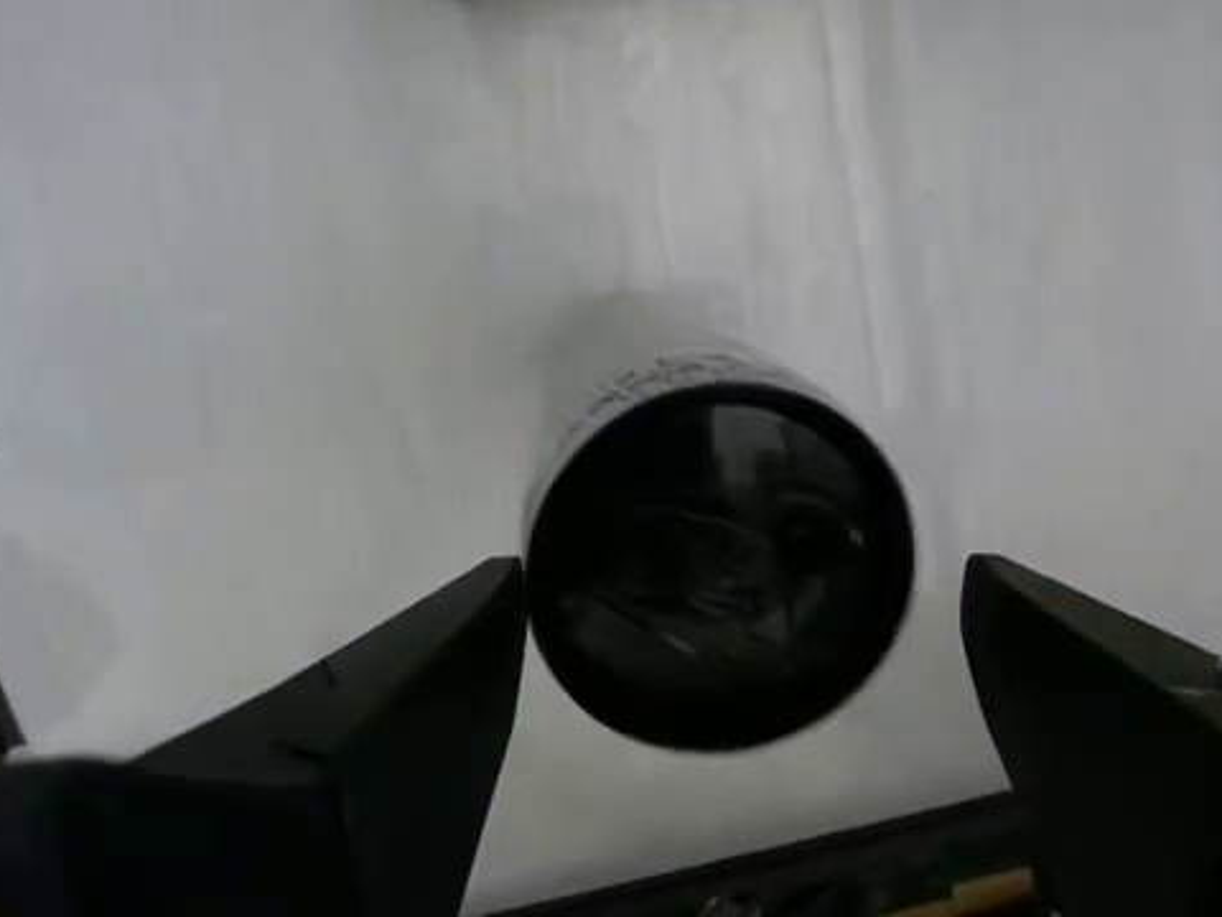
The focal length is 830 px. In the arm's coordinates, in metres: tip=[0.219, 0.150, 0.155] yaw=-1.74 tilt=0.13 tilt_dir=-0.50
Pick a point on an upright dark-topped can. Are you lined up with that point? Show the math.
Upright dark-topped can: at (721, 561)
Where the gripper would land: (749, 599)
Gap right in the image ≈ -0.004 m
Gap up in the image ≈ 0.004 m
Image right, in the arm's axes = (cos(yaw), sin(yaw)) = (cos(-1.74), sin(-1.74)) = (-0.168, -0.986)
Image up, in the arm's axes = (-sin(yaw), cos(yaw)) = (0.986, -0.168)
Move = gap right · image right + gap up · image up = -0.004 · (-0.168, -0.986) + 0.004 · (0.986, -0.168) = (0.005, 0.003) m
New position = tip + move = (0.219, 0.150) + (0.005, 0.003) = (0.224, 0.153) m
Length of the move = √(0.005² + 0.003²) = 0.006 m
Lined up (within 0.02 m)? 0.006 < 0.02, so yes
